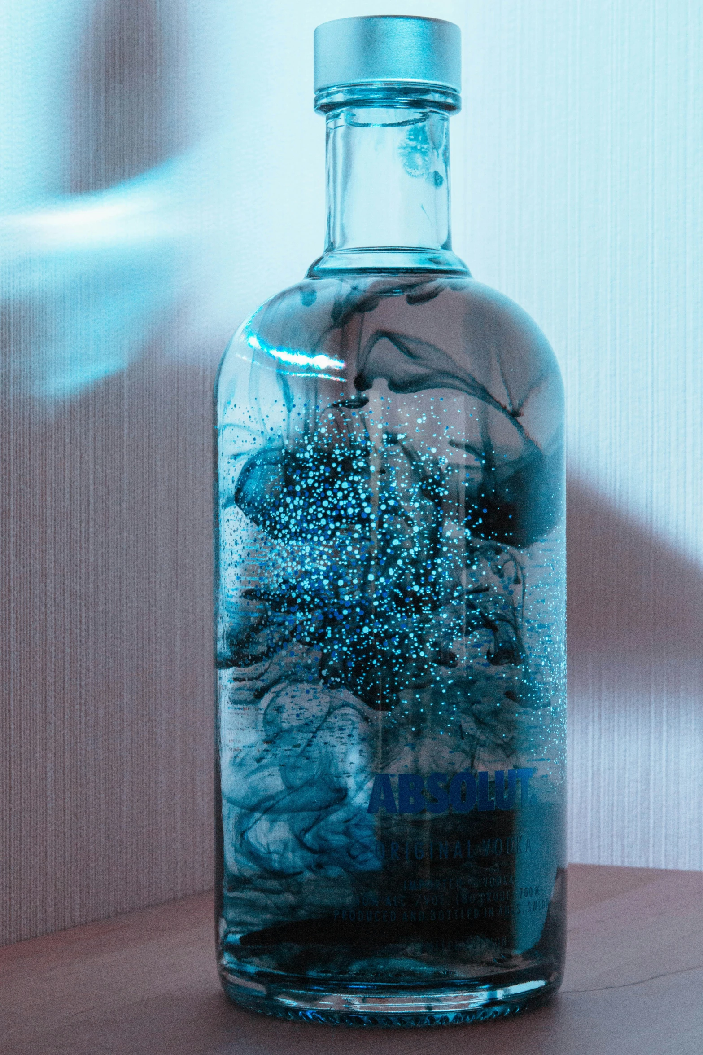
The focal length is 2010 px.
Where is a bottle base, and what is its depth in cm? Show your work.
Position in the image: (388, 1002)
Edges: (230, 999), (543, 1002)
Apparent span = sqrt((543 - 230)^2 + (1002 - 999)^2) = 313 px
Physical span ≈ 7.3 cm
Distance from the camera = focal length * physical span / apparent span = 2010 * 7.3 / 313 = 46.9 cm
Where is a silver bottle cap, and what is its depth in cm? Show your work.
Position in the image: (388, 52)
Edges: (315, 52), (460, 52)
Apparent span = 460 - 315 = 145 px
Physical span ≈ 3.6 cm
Distance from the camera = focal length * physical span / apparent span = 2010 * 3.6 / 145 = 49.9 cm
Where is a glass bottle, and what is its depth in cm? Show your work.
Position in the image: (393, 593)
Edges: (386, 17), (393, 1021)
Apparent span = sqrt((393 - 386)^2 + (1021 - 17)^2) = 1004 px
Physical span ≈ 24.0 cm
Distance from the camera = focal length * physical span / apparent span = 2010 * 24.0 / 1004 = 48.0 cm
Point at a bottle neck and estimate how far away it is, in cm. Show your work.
Position in the image: (387, 191)
Edges: (387, 271), (389, 103)
Apparent span = sqrt((389 - 387)^2 + (271 - 103)^2) = 168 px
Physical span ≈ 4.3 cm
Distance from the camera = focal length * physical span / apparent span = 2010 * 4.3 / 168 = 51.4 cm
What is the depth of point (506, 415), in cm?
48.8
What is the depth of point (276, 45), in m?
0.659
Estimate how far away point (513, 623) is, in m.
0.484
